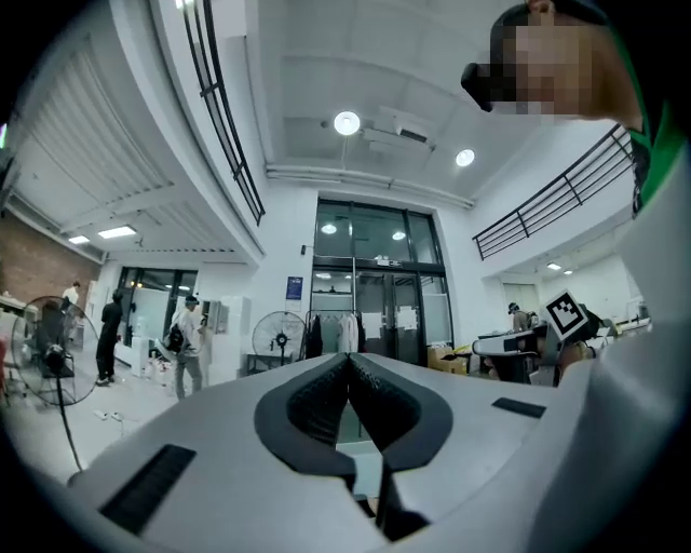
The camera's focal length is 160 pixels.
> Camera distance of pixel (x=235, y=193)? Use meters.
Estimated at 1.809 meters.
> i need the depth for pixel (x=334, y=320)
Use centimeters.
It's about 337.7 centimeters away.
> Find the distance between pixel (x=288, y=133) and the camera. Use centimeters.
353.8 centimeters.
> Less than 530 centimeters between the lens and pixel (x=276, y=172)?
Yes.
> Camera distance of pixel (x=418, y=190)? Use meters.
About 4.485 meters from the camera.
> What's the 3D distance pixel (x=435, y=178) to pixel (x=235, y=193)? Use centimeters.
Estimated: 579.2 centimeters.
